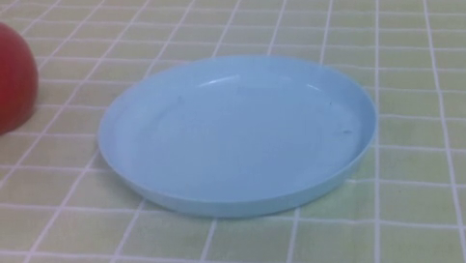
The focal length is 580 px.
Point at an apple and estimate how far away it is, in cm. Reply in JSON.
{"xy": [15, 75], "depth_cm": 42.5}
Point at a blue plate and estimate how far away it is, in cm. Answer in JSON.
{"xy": [235, 134], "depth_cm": 43.0}
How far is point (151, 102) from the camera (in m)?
0.45
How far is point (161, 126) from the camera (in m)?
0.44
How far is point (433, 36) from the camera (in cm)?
56.6
